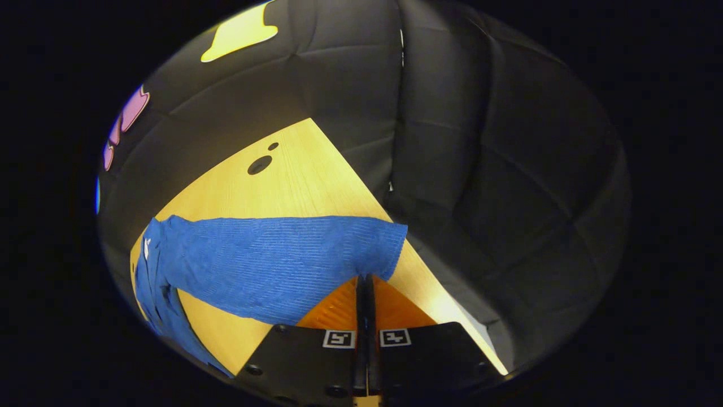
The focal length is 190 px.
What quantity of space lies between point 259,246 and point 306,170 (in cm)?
15.6

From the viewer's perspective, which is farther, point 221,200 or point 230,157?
point 230,157

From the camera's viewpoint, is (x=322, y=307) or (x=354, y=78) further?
(x=354, y=78)

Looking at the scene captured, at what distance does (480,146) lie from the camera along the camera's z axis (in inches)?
14.42

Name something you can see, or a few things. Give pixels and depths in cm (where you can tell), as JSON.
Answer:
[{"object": "yellow wooden table", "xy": [294, 181], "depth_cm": 26.8}, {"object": "blue ribbed sleeve", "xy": [271, 260], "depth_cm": 17.9}, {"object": "blue jacket", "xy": [152, 282]}]

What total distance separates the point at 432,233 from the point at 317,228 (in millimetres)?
538

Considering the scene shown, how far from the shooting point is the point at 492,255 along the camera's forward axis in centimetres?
44.5

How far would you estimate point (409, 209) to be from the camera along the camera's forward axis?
73.0 centimetres

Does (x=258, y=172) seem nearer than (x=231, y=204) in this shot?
No

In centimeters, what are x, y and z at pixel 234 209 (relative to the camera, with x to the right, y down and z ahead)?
(-21.8, 0.3, 25.2)

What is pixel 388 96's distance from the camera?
1.427 feet

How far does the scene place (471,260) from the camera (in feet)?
1.65

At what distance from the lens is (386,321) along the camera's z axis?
0.08 m

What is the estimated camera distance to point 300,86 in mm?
325

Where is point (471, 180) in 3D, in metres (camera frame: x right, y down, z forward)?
(0.316, -0.091, 0.451)

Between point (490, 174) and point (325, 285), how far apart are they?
466mm

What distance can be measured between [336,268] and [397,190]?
610 millimetres

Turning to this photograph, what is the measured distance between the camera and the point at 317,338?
57 millimetres
